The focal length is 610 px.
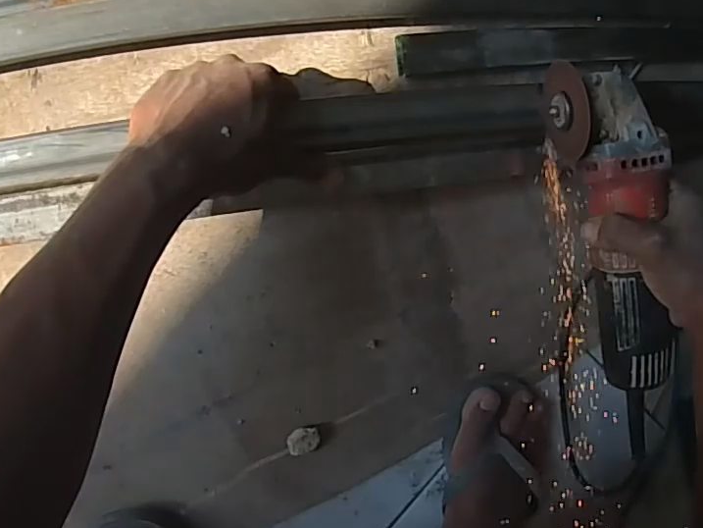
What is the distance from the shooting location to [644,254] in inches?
14.86

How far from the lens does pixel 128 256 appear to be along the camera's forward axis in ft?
0.92

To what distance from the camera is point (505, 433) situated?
0.54 m

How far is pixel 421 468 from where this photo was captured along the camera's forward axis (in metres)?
0.57

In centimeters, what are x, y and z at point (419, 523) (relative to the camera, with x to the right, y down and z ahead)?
(6.5, 26.7, 57.7)

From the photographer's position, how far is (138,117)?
34.7 centimetres

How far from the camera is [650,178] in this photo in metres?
0.39

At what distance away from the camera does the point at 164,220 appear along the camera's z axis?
0.30 meters

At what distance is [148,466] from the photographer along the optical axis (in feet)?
1.54

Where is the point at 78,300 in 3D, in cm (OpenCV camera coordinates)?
(-12.3, 1.8, 25.3)

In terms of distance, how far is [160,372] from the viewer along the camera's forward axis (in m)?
0.46

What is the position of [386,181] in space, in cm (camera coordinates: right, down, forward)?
(2.6, -6.1, 44.7)
